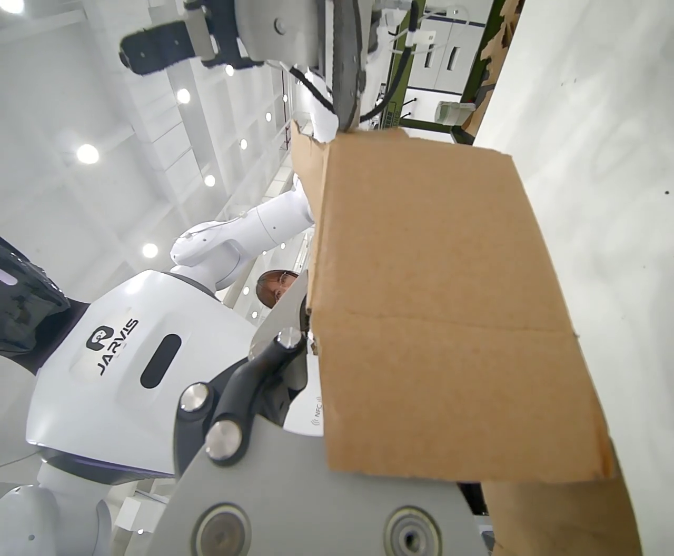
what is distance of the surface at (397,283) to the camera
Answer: 6.6 cm
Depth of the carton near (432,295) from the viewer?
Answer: 6.4 cm
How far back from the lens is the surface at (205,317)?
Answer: 36.9 cm
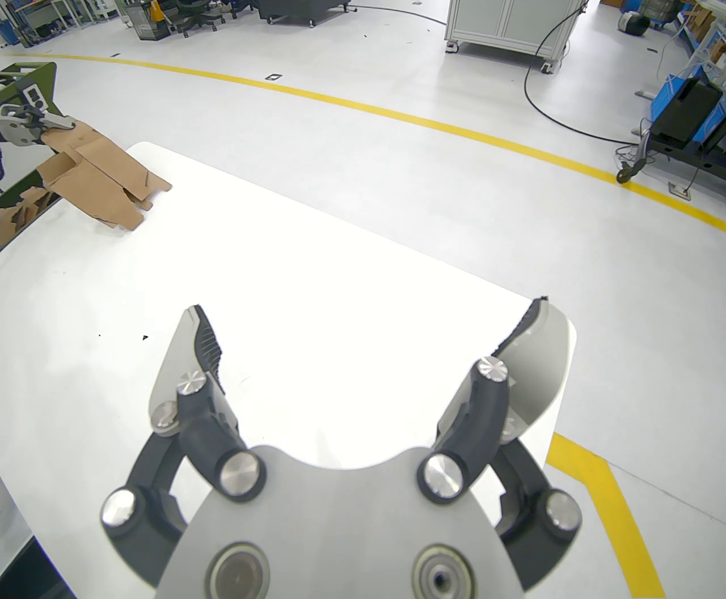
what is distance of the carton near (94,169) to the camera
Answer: 46.3 cm
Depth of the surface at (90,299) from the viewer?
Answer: 42.7 cm
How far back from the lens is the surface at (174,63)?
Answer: 209.9 cm
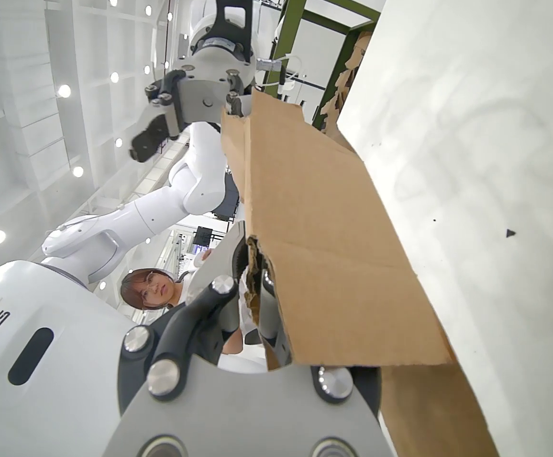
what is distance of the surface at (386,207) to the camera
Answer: 35.6 cm
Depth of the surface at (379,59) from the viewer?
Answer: 42.5 cm
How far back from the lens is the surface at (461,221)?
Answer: 24.2 cm
